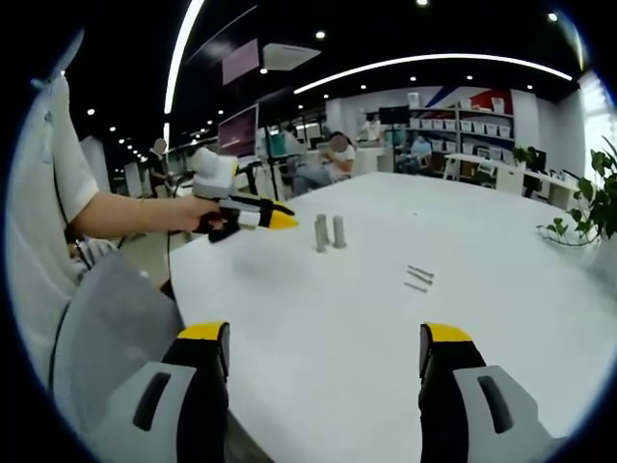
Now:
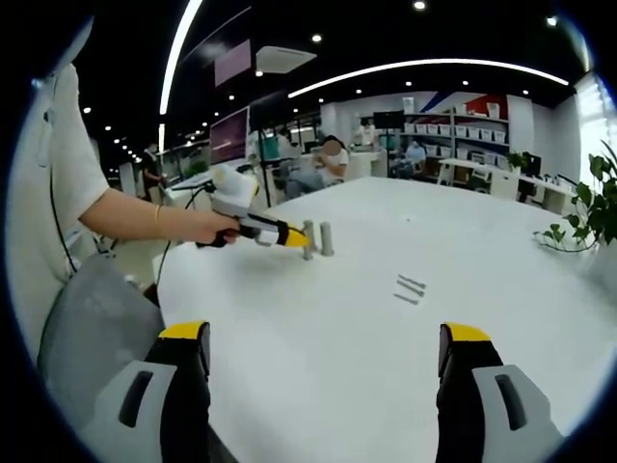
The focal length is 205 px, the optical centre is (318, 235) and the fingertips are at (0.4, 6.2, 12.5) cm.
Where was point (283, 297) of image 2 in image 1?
[296, 287]
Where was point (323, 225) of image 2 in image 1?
[335, 219]
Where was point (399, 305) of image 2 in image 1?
[408, 294]
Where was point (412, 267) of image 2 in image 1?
[419, 259]
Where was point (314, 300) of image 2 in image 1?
[327, 290]
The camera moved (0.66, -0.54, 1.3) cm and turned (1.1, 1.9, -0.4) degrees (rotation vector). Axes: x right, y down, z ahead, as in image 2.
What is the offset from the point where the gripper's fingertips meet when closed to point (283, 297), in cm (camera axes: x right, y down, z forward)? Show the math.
In image 1: (296, 287)
Lens distortion: small
Corrected for the turn = (296, 287) rotated by (-1.1, -1.9, 0.4) degrees = (289, 291)
Shift in x = 289 - 283 = 6 px, too small to triangulate
Depth by eye ≈ 30.0 cm
Right of the camera ≈ -5.2 cm
Down from the camera ≈ 9.4 cm
Offset = (right, down, depth) - fingertips = (-5.2, 9.4, 30.0) - (0.4, 6.2, 12.5) = (-5.6, 3.2, 17.5) cm
Would closing now pinch that exact spot? no
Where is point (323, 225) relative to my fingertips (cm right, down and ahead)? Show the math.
In image 1: (335, 219)
Lens distortion: small
Corrected for the turn = (335, 219) rotated by (-1.1, -1.9, 0.4) degrees = (328, 223)
Shift in x = 328 - 323 = 5 px, too small to triangulate
Depth by eye ≈ 38.3 cm
Right of the camera = (x - centre x) * depth / focal length = (323 - 318) * 38.3 / 205 = 0.9 cm
Down from the camera = (y - centre y) * depth / focal length = (225 - 235) * 38.3 / 205 = -1.9 cm
Offset = (right, down, depth) - fingertips = (0.9, -1.9, 38.3) - (0.4, 6.2, 12.5) = (0.5, -8.1, 25.8) cm
Would closing now pinch that exact spot? no
